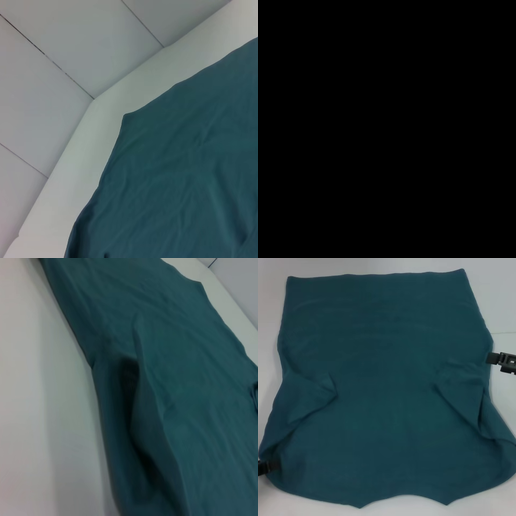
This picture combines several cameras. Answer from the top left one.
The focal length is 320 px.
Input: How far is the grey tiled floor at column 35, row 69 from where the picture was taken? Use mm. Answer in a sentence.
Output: The camera is 1157 millimetres from the grey tiled floor at column 35, row 69.
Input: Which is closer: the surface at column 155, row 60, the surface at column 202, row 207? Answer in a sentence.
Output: It looks like the surface at column 202, row 207 is nearer.
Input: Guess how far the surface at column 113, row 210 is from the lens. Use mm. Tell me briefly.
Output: Close to 592 millimetres.
